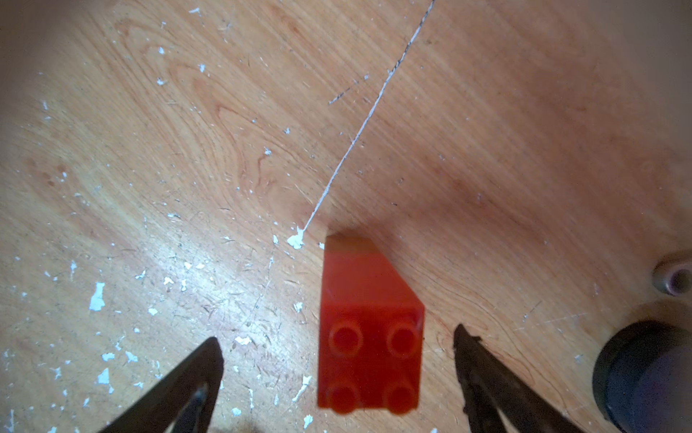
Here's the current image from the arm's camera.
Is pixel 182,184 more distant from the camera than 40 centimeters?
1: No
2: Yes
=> 1: No
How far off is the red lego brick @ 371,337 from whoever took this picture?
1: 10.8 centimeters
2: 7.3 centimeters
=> 2: 7.3 centimeters
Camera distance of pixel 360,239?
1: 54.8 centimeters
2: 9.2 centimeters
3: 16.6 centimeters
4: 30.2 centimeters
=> 3: 16.6 centimeters
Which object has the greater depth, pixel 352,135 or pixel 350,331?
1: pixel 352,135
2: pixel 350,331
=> 1: pixel 352,135
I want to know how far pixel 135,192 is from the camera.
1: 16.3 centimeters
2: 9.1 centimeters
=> 1: 16.3 centimeters
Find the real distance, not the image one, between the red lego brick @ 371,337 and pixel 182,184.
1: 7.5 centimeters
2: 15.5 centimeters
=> 2: 15.5 centimeters
